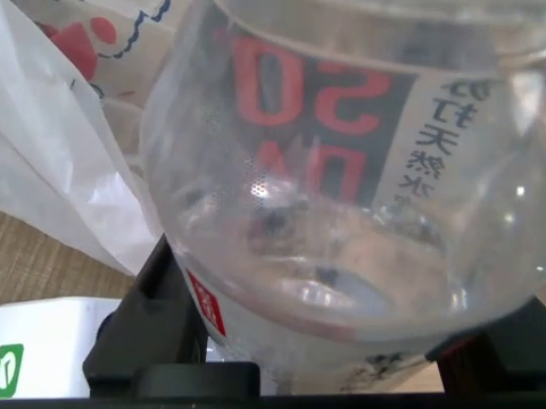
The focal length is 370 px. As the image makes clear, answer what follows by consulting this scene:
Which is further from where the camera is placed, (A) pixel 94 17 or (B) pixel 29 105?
(A) pixel 94 17

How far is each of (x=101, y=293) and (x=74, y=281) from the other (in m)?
0.017

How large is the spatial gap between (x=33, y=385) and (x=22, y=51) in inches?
4.39

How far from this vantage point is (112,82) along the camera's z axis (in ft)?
0.697

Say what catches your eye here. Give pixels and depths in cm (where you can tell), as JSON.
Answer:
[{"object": "green square sign", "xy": [6, 369], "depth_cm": 13.8}, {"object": "bottle", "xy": [369, 170]}, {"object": "label", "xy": [402, 125]}]

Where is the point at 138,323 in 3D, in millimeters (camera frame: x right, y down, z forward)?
(-27, 24, 74)

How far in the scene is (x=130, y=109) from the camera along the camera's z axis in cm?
22.5

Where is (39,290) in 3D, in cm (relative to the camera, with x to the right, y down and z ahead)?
(-11.0, 4.0, 17.3)

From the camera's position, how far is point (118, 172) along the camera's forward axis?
0.137 metres

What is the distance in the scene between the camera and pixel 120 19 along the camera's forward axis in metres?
0.206

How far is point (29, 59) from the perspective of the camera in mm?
109

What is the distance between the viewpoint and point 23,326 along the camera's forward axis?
0.464 ft

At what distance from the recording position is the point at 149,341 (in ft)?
0.233

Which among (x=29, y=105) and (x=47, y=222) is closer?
(x=29, y=105)

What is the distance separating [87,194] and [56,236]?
0.058 m

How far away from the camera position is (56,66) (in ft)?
0.385

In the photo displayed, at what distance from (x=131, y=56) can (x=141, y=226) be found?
12.4 cm
